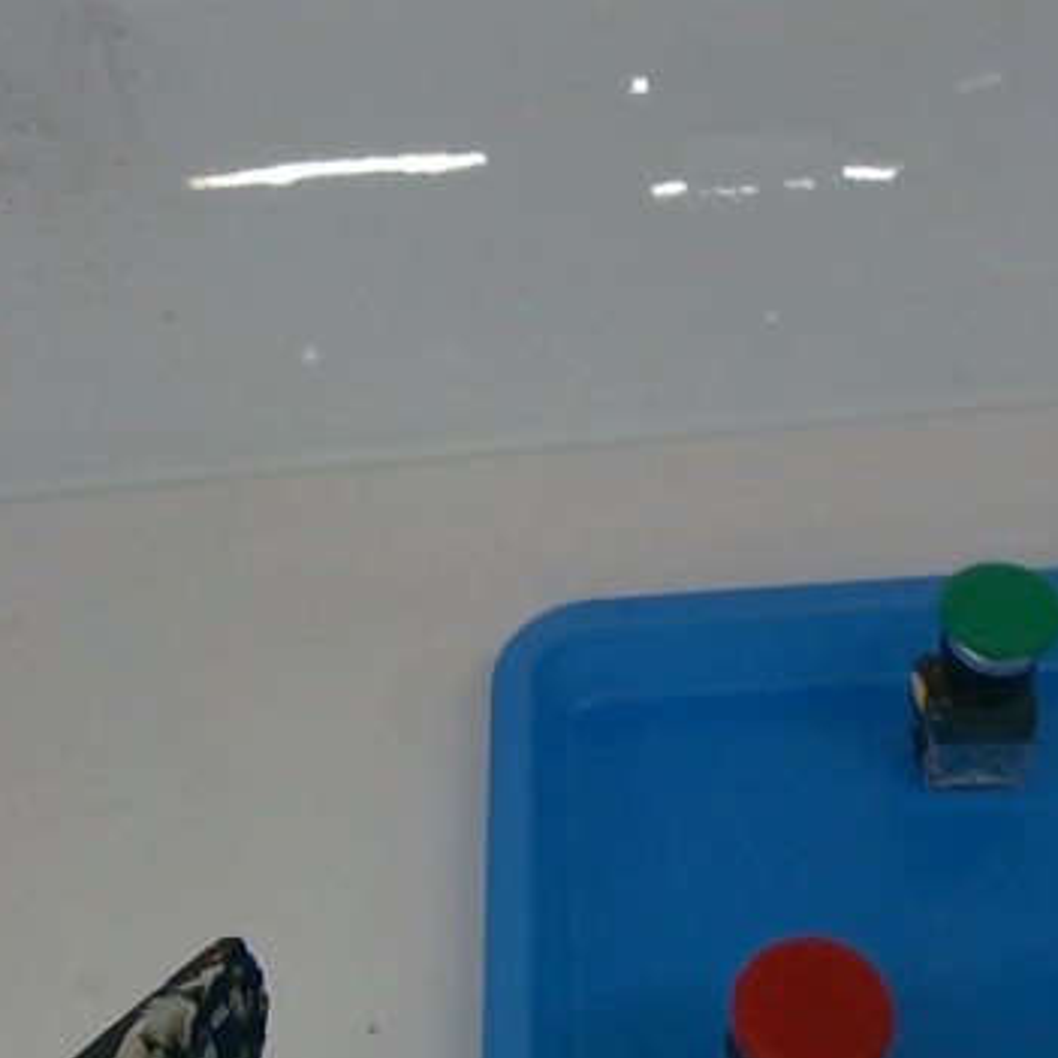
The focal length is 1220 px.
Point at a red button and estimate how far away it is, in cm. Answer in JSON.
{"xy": [809, 1002], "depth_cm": 28.1}
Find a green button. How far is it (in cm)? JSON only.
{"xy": [1005, 613], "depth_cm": 35.9}
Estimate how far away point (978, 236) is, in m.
0.525
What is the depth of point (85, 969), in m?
0.379
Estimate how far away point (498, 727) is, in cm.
39.4
